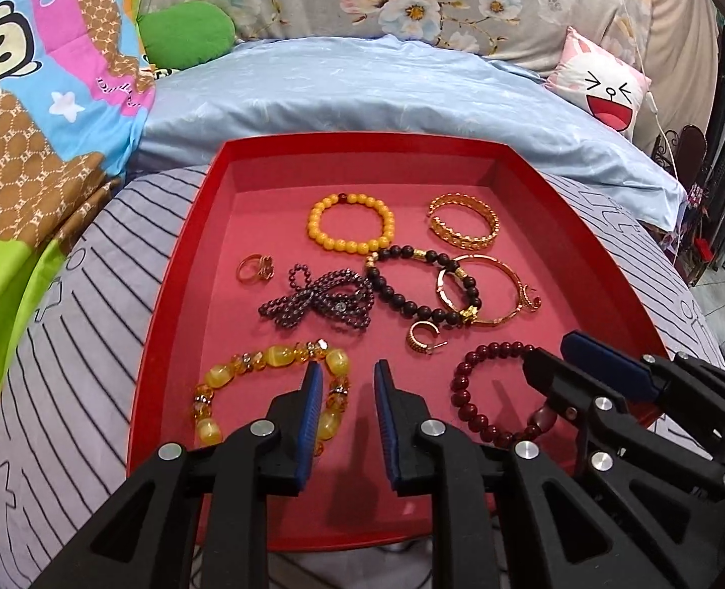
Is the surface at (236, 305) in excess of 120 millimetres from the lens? yes
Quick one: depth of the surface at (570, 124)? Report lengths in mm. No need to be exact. 450 millimetres
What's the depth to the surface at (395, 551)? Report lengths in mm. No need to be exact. 93 millimetres
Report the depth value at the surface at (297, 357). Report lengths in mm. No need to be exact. 147 millimetres
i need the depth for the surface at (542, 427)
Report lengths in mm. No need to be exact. 121 millimetres
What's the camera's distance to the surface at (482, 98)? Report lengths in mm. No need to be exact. 424 millimetres
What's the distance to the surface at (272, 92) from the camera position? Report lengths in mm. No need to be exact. 338 millimetres
